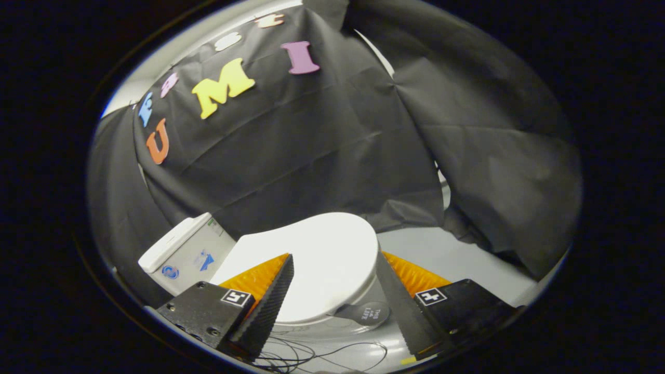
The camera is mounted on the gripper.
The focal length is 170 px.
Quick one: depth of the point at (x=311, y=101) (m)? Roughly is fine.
It's about 0.75 metres away.
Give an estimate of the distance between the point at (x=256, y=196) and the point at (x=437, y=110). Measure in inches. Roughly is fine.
Roughly 41 inches.
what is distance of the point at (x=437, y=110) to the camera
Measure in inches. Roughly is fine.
Depth: 18 inches.
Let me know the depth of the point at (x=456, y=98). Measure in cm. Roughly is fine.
Roughly 34 centimetres from the viewpoint.
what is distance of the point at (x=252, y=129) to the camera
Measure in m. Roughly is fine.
It's about 0.77 metres away.
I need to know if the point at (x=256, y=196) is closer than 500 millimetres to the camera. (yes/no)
No
